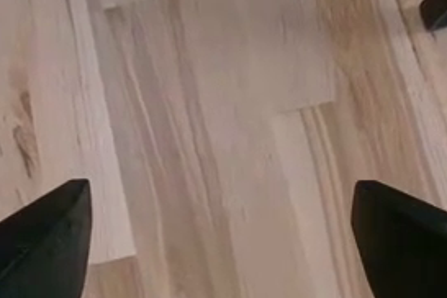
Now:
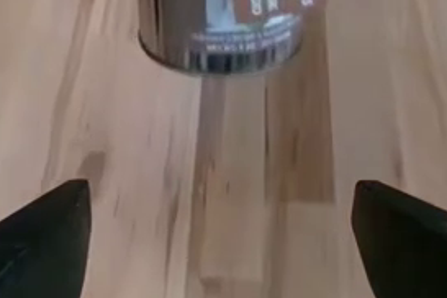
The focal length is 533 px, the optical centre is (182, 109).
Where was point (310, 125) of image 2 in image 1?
out of view
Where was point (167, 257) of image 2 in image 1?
[68, 4]
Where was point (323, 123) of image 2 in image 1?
out of view
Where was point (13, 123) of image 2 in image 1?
out of view
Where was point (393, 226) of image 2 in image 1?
on the gripper
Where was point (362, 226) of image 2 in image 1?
on the gripper
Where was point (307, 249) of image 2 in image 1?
out of view
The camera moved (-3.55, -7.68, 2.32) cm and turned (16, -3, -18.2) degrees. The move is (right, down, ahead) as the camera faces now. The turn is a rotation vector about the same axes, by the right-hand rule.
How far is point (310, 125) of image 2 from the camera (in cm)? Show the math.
Same point in image 1: out of view, so can't triangulate
Depth: about 35.5 cm
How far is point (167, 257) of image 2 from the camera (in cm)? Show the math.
Same point in image 1: (68, 4)
Lens distortion: small
With the camera's turn undone = (68, 4) rotated by (-16, 3, 18.2) degrees = (113, 127)
Disparity in y = 127 - 257 = -130 px
Pixels from centre = 127 - 109 = 18 px
Depth = (focal length * move down - pixels from centre * move ahead) / disparity = (533 * (-7.68) - 18 * 2.32) / (-130) = (-4093.44 - 41.76) / (-130) = -4135.2 / (-130) = 31.8 cm
